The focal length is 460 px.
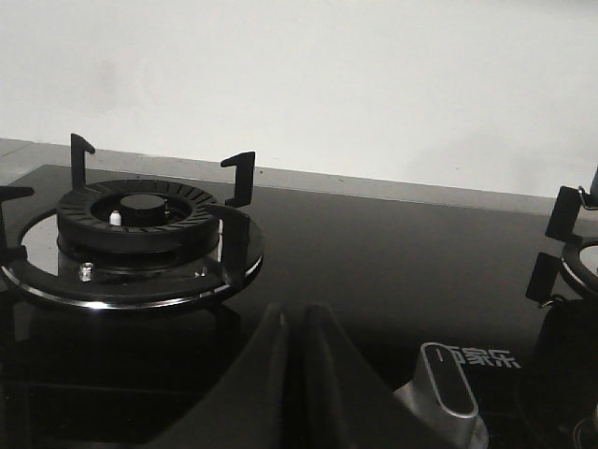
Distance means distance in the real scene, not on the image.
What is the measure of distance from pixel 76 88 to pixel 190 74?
0.14 m

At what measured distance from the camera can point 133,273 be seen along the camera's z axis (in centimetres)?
28.8

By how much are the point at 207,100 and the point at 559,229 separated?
0.40m

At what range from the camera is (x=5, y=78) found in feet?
1.77

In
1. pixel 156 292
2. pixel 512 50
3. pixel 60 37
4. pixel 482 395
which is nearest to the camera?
pixel 482 395

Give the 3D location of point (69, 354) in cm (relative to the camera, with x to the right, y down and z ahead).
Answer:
(-11.4, 7.4, 23.0)

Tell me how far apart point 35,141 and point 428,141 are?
0.49 m

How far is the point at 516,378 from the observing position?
0.25 m

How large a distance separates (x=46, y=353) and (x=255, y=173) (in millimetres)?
361

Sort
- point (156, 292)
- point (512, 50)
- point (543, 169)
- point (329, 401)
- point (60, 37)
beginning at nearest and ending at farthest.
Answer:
point (329, 401) → point (156, 292) → point (60, 37) → point (512, 50) → point (543, 169)

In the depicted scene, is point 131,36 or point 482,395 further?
point 131,36

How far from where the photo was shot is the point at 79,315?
0.26 meters

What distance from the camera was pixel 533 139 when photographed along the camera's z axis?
60.7cm

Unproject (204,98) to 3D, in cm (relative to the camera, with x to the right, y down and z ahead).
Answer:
(-11.6, -13.0, 56.0)

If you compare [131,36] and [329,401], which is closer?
[329,401]

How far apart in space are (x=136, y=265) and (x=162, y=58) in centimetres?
33.0

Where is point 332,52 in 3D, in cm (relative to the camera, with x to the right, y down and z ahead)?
(3.9, -18.2, 55.1)

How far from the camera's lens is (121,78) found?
1.792 ft

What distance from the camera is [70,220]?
0.29 meters

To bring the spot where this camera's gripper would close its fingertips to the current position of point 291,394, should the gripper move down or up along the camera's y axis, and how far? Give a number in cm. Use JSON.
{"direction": "down", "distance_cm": 5.8}

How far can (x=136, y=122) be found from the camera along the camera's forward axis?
566 mm

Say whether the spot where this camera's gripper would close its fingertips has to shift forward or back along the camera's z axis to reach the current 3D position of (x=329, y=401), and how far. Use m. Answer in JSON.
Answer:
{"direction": "back", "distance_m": 0.044}

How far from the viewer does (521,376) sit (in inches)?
9.98

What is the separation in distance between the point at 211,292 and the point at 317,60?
0.36 m

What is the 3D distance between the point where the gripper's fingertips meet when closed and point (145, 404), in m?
0.12

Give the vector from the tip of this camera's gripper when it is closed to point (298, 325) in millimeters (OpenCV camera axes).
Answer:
(0, 38, 159)

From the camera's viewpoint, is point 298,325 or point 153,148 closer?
point 298,325
